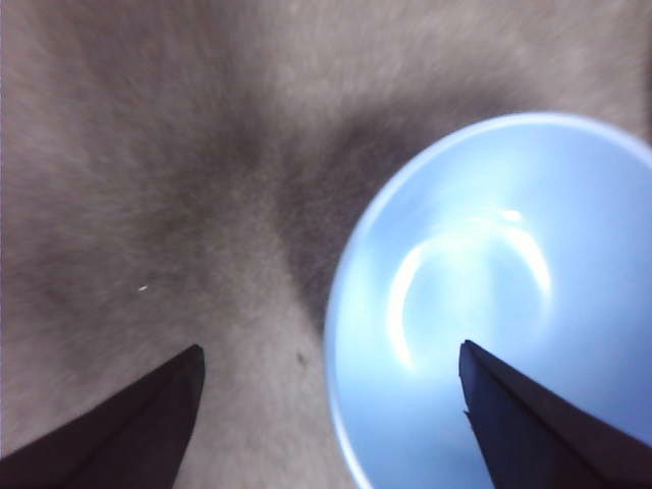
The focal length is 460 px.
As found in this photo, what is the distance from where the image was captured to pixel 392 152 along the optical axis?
0.189m

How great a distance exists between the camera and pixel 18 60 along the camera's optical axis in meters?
0.164

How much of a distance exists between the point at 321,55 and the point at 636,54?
0.147m

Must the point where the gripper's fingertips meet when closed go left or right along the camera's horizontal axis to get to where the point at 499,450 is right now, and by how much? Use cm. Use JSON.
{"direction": "right", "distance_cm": 3.4}

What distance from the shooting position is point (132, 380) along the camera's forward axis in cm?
17.1

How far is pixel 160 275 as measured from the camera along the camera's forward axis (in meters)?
0.173

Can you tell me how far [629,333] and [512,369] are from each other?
97 millimetres

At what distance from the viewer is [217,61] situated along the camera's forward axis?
0.177m

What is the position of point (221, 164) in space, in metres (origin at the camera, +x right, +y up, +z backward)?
(-0.043, 0.031, -0.177)

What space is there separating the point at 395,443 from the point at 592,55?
7.31 inches

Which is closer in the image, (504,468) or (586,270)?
(504,468)

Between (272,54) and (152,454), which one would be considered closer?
(152,454)

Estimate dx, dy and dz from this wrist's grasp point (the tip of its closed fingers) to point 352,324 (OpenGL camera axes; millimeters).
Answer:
(6, 2, -40)

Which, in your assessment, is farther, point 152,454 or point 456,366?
point 456,366

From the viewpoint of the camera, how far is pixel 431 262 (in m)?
0.183

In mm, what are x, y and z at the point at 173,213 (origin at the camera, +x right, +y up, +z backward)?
(-60, 12, -173)

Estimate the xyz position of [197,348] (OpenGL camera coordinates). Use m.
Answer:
(-0.035, -0.027, -0.119)

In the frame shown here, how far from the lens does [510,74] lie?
19.8cm

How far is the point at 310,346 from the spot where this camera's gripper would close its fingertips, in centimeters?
6.2

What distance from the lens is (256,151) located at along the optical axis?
0.179m

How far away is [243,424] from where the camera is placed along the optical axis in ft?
0.584

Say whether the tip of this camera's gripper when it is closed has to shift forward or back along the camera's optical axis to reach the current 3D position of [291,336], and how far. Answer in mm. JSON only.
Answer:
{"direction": "forward", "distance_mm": 59}

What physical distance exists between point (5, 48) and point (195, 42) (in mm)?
65

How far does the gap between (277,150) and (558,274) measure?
0.122 m

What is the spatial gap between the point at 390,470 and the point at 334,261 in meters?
0.077
